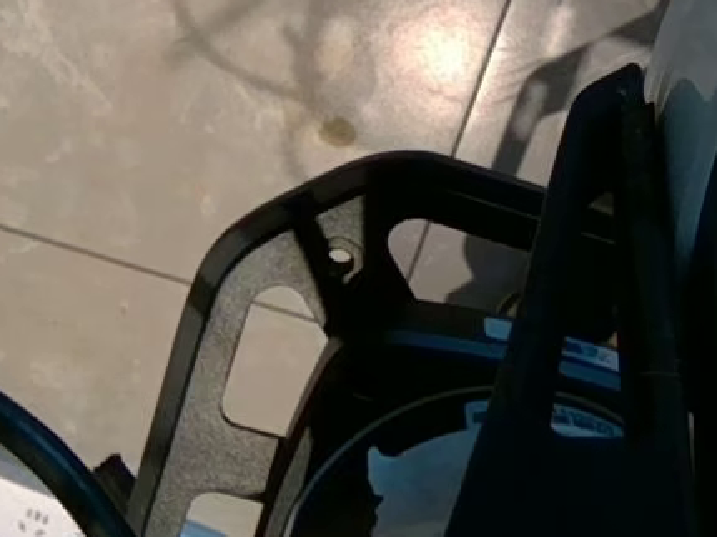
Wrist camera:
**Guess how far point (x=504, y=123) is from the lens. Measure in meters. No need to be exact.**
Its depth is about 0.73m.

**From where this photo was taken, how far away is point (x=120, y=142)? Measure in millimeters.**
I'd estimate 770mm.

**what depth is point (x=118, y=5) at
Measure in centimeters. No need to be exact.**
Close to 72cm.

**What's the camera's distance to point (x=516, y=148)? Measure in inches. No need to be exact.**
29in, roughly.

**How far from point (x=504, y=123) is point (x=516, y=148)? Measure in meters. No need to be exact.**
0.02m

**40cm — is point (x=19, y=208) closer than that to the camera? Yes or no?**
no

